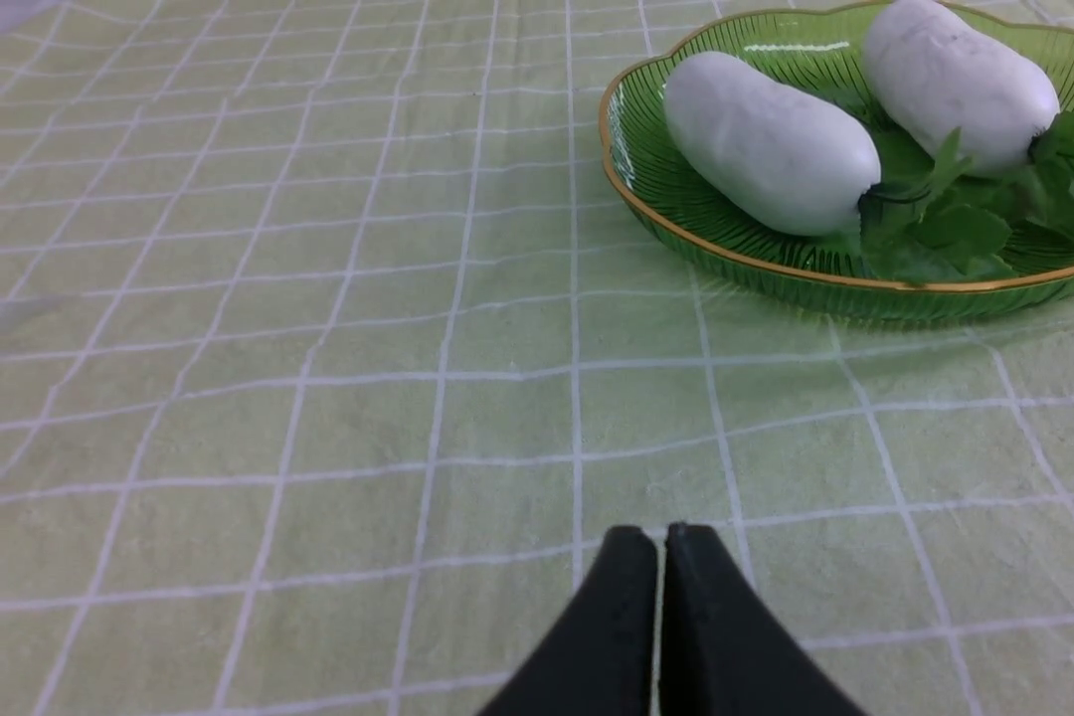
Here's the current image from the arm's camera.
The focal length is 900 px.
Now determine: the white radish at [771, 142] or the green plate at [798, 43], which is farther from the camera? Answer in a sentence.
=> Looking at the white radish at [771, 142] and the green plate at [798, 43], the one further back is the green plate.
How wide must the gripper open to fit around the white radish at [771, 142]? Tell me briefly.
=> The estimated width of the white radish at [771, 142] is 2.0in.
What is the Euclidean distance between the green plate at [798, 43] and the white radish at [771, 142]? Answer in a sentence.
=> A straight line from the green plate at [798, 43] to the white radish at [771, 142] would be 5.3in long.
